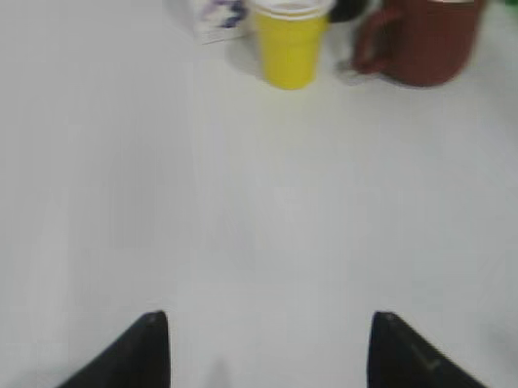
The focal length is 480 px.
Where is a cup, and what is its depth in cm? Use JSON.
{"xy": [415, 41], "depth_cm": 40.4}
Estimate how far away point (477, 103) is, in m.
0.421
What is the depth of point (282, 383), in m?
0.275
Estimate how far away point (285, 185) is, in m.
0.365
